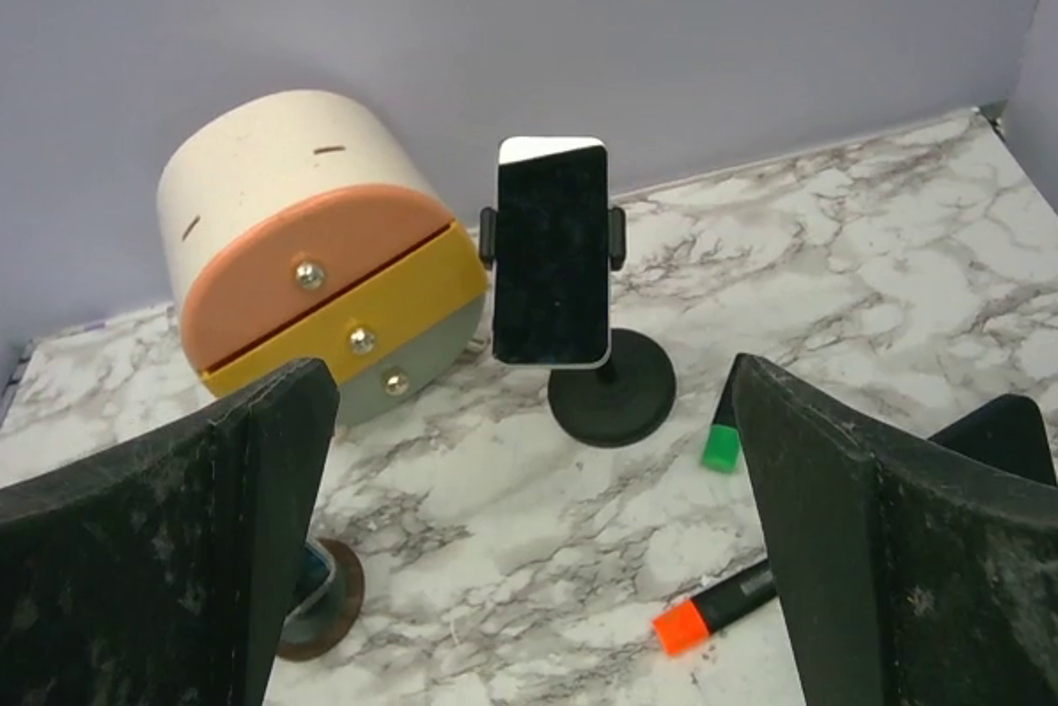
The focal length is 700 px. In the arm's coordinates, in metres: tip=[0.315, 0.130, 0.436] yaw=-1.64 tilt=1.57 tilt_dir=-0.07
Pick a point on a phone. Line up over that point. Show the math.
Phone: at (553, 199)
Going straight down, the gripper lands at: (702, 704)
Error right in the picture ≈ -0.036 m
Error up in the picture ≈ 0.235 m
Picture right, in the arm's axes = (cos(yaw), sin(yaw)) = (cos(-1.64), sin(-1.64)) = (-0.069, -0.998)
Picture up, in the arm's axes = (-sin(yaw), cos(yaw)) = (0.998, -0.069)
Move = error right * picture right + error up * picture up = -0.036 * (-0.069, -0.998) + 0.235 * (0.998, -0.069) = (0.237, 0.020) m
Target = tip + move = (0.315, 0.130) + (0.237, 0.020) = (0.552, 0.150) m
Length of the move = sqrt(0.237^2 + 0.020^2) = 0.238 m
Lined up before moving (within 0.02 m)? 0.238 >= 0.02, so no
